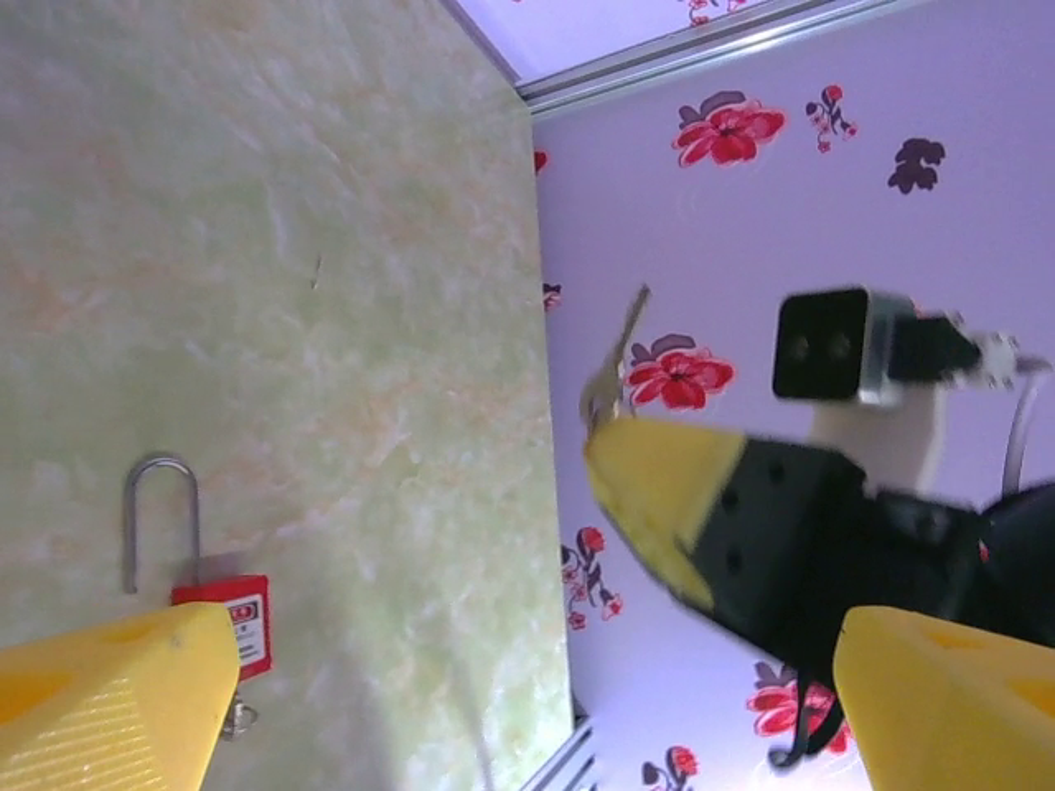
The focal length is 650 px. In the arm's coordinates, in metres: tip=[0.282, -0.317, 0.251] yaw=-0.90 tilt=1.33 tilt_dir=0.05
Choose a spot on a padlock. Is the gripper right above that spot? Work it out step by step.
Padlock: at (254, 633)
Going straight down, the gripper lands: left of the image
Error right in the image ≈ 0.152 m
Error up in the image ≈ 0.002 m
Image right, in the arm's axes = (cos(yaw), sin(yaw)) = (cos(-0.90), sin(-0.90)) = (0.622, -0.783)
Image up, in the arm's axes = (-sin(yaw), cos(yaw)) = (0.783, 0.622)
Move = error right * image right + error up * image up = 0.152 * (0.622, -0.783) + 0.002 * (0.783, 0.622) = (0.096, -0.118) m
Target = tip + move = (0.282, -0.317) + (0.096, -0.118) = (0.378, -0.435) m
Distance to move = sqrt(0.096^2 + (-0.118)^2) = 0.152 m
Lined up (within 0.02 m)? 0.152 >= 0.02, so no
